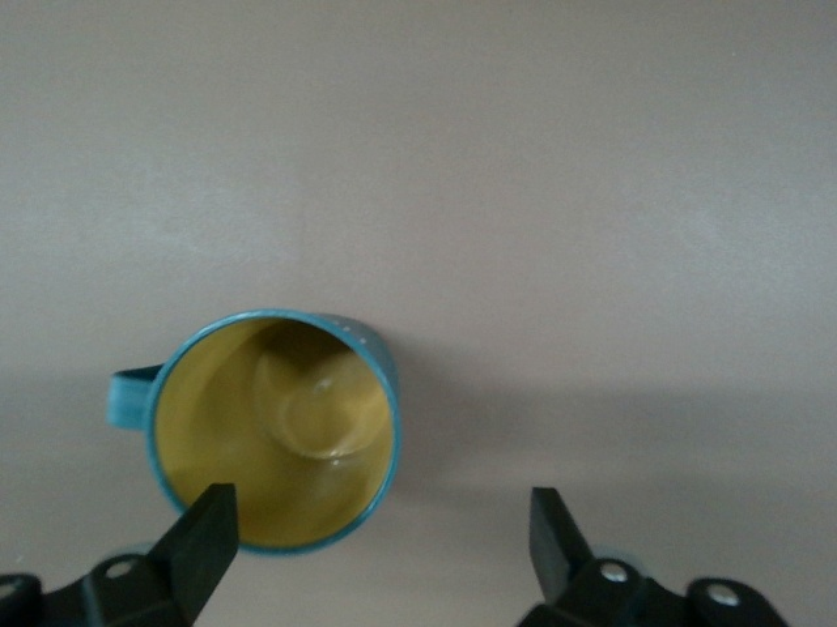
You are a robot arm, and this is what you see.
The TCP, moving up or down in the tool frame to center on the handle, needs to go 32mm up.
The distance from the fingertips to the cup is 118mm.
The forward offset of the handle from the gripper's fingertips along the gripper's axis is 24mm.
